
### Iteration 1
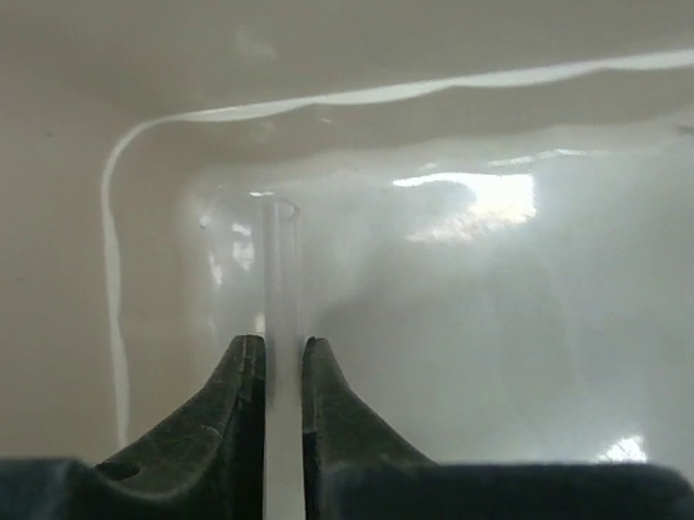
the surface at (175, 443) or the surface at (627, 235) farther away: surface at (627, 235)
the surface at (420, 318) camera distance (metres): 0.191

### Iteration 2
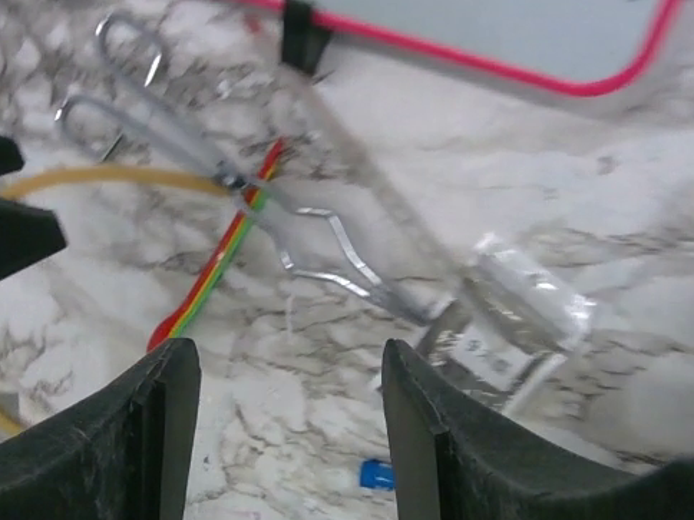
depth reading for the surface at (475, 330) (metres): 0.283
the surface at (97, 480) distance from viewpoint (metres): 0.077

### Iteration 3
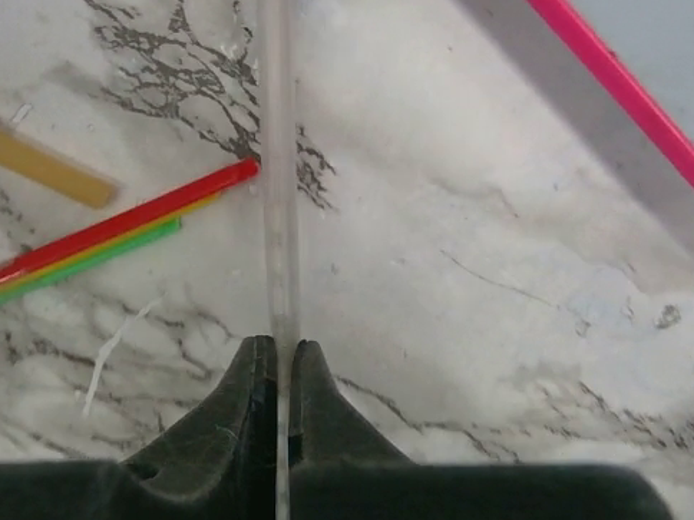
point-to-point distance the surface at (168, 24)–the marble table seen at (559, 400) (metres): 0.147

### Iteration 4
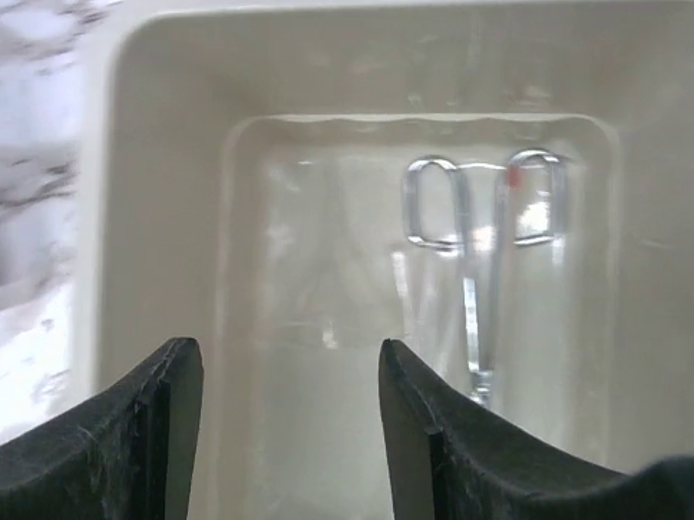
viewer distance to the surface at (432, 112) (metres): 0.293
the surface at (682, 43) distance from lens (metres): 0.195

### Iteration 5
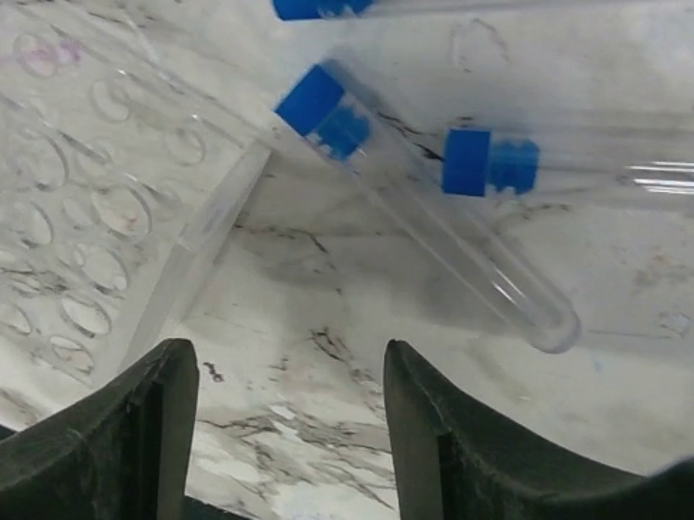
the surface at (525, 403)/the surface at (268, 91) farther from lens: surface at (525, 403)
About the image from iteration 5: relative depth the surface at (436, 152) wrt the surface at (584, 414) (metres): -0.036
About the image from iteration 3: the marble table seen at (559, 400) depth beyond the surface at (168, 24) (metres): 0.036

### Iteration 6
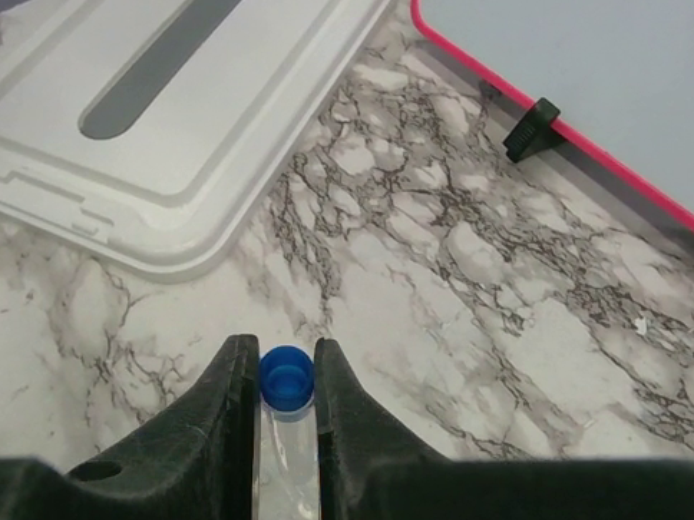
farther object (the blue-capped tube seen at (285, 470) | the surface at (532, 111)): surface at (532, 111)
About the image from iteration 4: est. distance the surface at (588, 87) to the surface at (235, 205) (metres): 0.168
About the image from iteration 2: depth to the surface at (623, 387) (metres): 0.270
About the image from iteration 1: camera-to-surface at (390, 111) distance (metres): 0.186
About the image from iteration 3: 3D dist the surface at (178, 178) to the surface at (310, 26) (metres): 0.049
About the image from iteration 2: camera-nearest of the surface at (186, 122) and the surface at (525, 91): surface at (525, 91)
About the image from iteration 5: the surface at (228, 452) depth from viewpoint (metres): 0.230
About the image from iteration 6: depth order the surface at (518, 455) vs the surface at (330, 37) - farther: surface at (330, 37)
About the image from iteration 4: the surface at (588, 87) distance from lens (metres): 0.252
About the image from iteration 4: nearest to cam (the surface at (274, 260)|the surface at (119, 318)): surface at (119, 318)
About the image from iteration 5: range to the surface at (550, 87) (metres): 0.116
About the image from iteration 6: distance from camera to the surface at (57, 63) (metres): 0.397
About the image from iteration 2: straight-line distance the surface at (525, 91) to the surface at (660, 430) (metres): 0.155
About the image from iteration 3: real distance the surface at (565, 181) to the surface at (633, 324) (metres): 0.047
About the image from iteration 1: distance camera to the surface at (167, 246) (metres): 0.190
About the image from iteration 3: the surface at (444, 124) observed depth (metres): 0.161
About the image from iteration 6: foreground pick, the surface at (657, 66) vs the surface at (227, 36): surface at (657, 66)
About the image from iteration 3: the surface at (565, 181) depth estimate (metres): 0.168
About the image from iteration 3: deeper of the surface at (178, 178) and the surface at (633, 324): surface at (633, 324)
